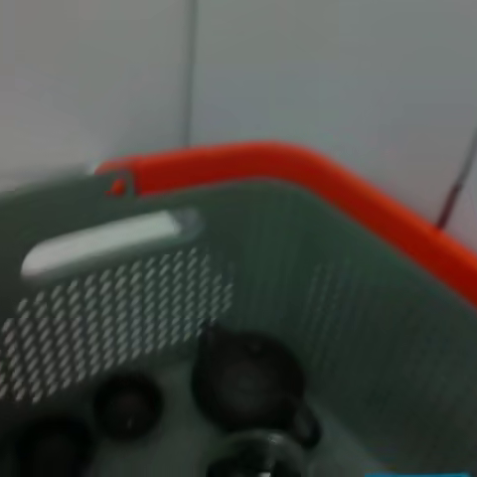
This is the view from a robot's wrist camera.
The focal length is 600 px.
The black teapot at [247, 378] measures 81mm across.
